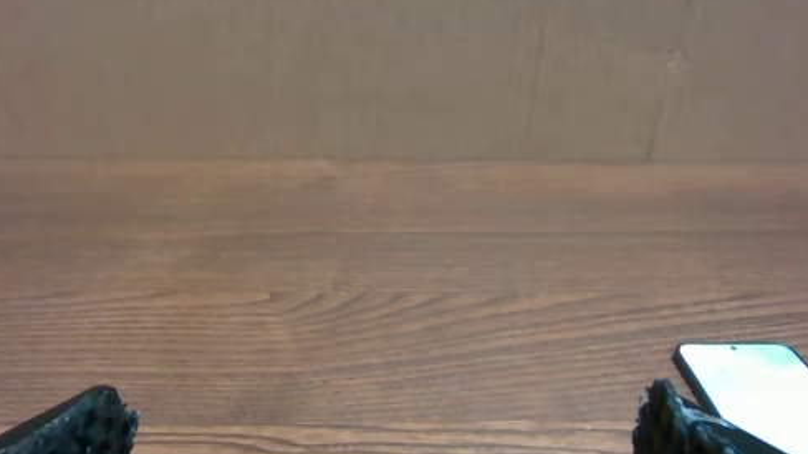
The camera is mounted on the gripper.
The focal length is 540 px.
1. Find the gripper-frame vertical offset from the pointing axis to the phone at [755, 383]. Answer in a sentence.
Go 15.4 centimetres down.
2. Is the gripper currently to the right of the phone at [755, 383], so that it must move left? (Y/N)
N.
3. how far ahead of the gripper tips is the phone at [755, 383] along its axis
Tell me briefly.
17.6 centimetres forward.
